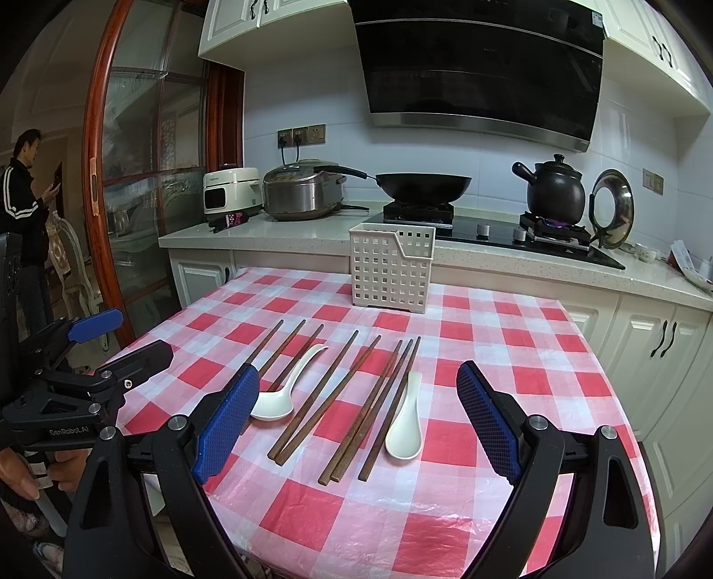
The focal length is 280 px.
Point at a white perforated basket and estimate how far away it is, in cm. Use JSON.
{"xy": [392, 258], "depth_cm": 47.2}
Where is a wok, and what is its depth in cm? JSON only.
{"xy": [407, 188], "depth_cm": 75.2}
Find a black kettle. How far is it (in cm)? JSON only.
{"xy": [555, 189], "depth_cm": 62.1}
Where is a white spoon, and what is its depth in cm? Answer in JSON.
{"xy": [404, 439], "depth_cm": 24.3}
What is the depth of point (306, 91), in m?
1.030
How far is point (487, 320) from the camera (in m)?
0.469
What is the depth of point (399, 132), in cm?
101.2
